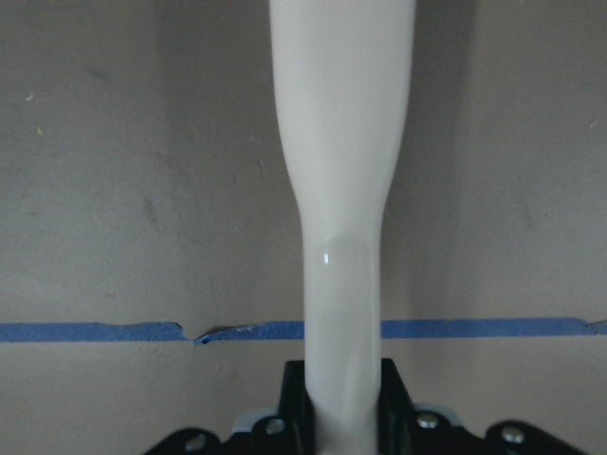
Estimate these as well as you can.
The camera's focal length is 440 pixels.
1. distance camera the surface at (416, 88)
Roughly 17.3cm from the viewpoint.
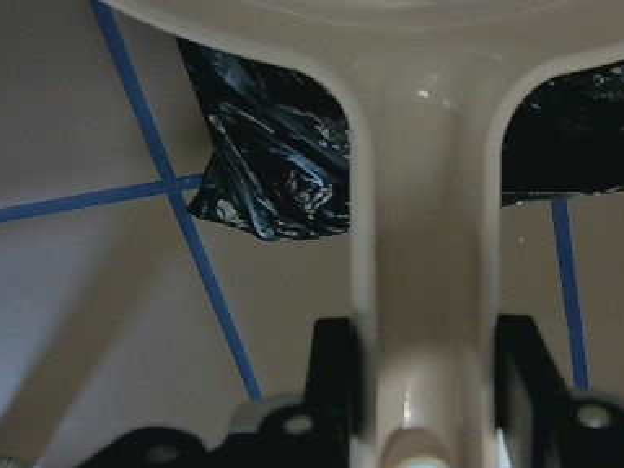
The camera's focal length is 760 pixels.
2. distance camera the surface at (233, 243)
Roughly 51.0cm from the viewpoint.
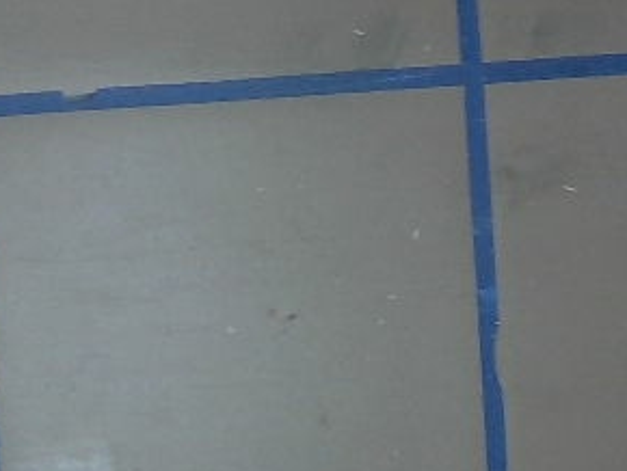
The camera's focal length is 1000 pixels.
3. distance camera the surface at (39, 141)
Roughly 48.7cm from the viewpoint.
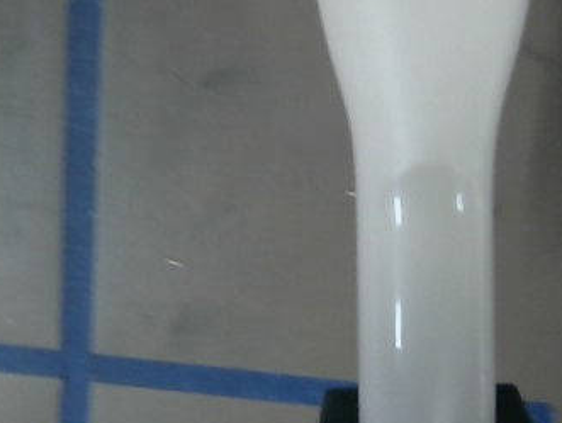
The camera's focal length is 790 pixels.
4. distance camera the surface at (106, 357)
Roughly 25.9cm from the viewpoint.
